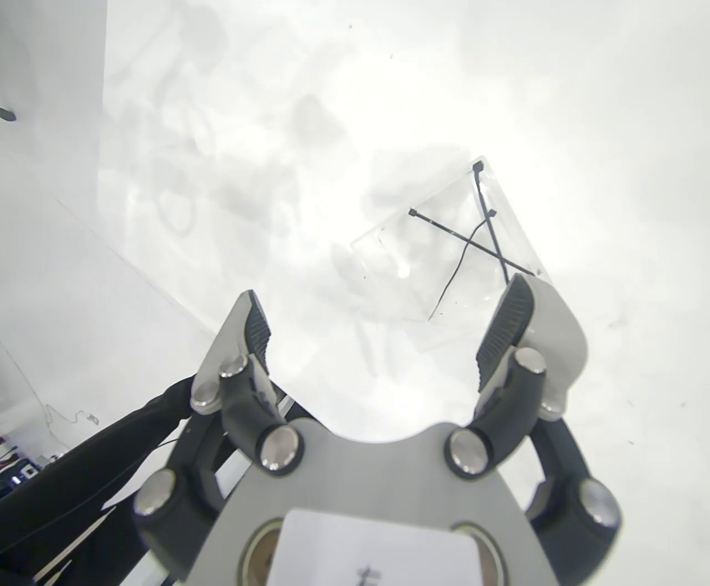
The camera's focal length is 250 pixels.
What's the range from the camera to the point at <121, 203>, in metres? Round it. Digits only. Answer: 0.27
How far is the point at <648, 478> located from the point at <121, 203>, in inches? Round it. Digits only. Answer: 22
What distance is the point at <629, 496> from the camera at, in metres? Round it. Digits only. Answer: 0.20
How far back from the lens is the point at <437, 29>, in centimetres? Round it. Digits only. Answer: 15
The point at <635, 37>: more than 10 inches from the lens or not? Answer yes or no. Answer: no
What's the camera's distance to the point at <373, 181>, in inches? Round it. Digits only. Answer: 7
